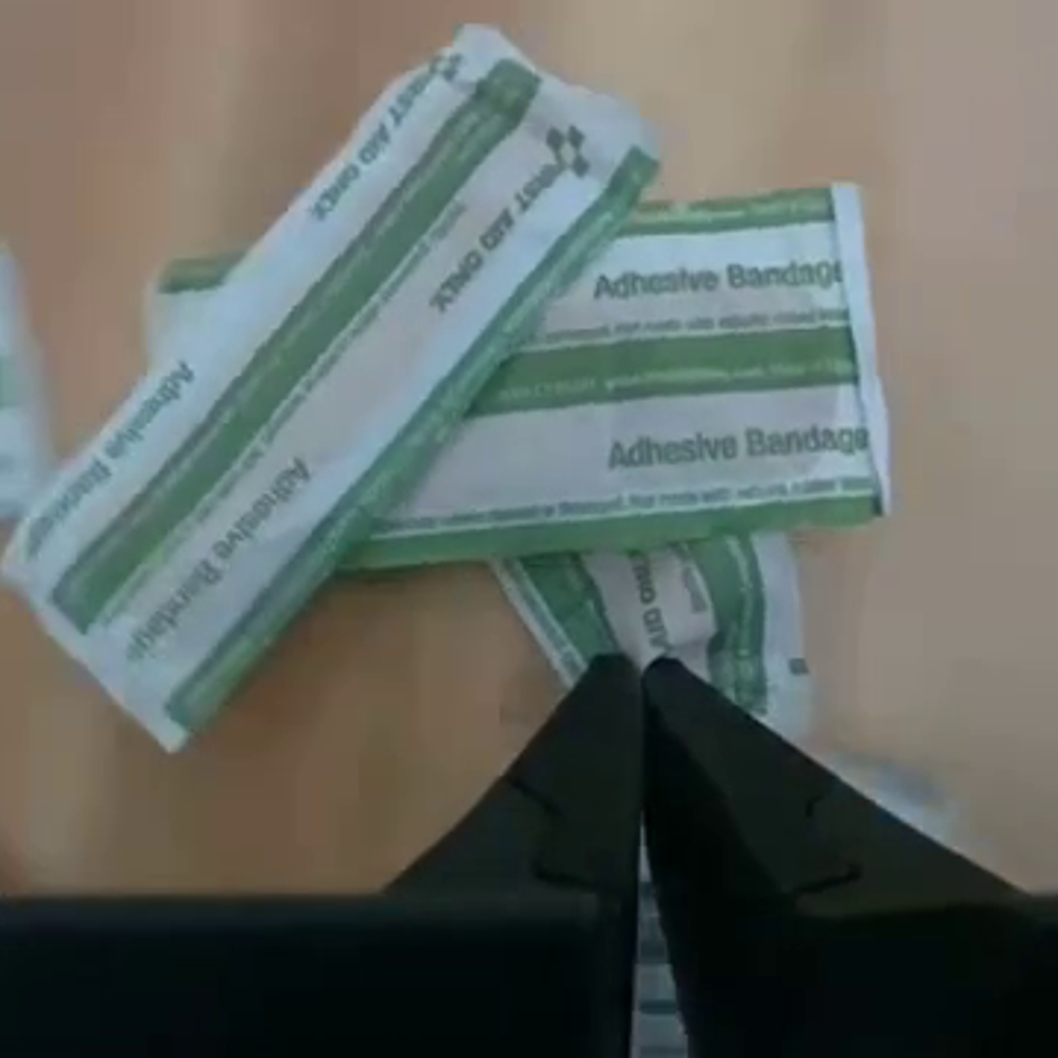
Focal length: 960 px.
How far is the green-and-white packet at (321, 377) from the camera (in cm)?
11.7
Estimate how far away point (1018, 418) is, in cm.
12.8
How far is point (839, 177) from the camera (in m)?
0.132
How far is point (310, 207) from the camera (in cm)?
11.8
